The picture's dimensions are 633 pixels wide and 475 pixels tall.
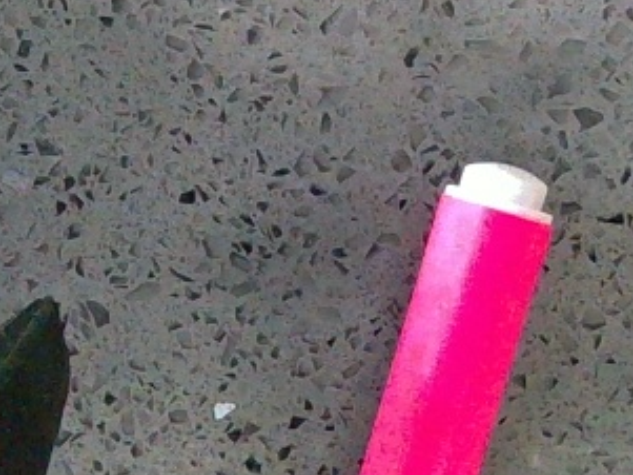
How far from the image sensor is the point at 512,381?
12.0 cm

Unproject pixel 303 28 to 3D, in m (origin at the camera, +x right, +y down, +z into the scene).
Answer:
(-0.002, -0.031, 0.120)

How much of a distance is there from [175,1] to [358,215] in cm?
4.2

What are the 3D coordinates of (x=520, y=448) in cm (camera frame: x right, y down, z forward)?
(2.9, 2.9, 12.1)

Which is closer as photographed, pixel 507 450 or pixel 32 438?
pixel 32 438

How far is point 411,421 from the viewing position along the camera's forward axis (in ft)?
0.36

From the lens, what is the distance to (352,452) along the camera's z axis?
0.12m

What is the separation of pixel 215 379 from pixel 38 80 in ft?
0.17

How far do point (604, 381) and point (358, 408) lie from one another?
35 mm

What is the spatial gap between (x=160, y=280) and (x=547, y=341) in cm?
5.6

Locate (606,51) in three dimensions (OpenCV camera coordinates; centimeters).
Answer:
(4.1, -2.6, 11.5)

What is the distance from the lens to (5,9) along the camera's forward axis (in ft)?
0.41

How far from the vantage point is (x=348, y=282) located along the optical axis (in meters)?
0.12

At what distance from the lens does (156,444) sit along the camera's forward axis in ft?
0.42

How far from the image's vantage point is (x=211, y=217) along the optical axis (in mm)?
124

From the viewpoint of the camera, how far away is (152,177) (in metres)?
0.12

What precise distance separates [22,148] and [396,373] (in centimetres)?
6.5

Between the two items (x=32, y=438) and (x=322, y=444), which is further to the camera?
(x=322, y=444)

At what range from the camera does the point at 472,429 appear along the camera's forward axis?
0.362 feet

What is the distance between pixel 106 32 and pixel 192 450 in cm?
6.3

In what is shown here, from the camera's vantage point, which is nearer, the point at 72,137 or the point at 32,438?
the point at 32,438
